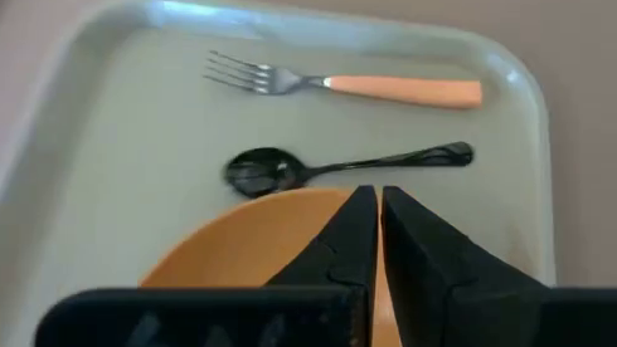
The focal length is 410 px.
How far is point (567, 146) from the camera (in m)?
0.314
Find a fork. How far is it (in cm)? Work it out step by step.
Position in the image: (261, 78)
Endpoints: (209, 69), (481, 100)
Apparent size = √((481 - 209)² + (100 - 69)²) = 274 px
Actual size ≈ 21.2 cm
Depth = focal length × actual size / apparent size = 410 × 21.2 / 274 = 31.7 cm
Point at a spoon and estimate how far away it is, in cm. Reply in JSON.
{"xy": [265, 171], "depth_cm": 28.6}
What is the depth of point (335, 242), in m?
0.072
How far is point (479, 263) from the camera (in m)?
0.065
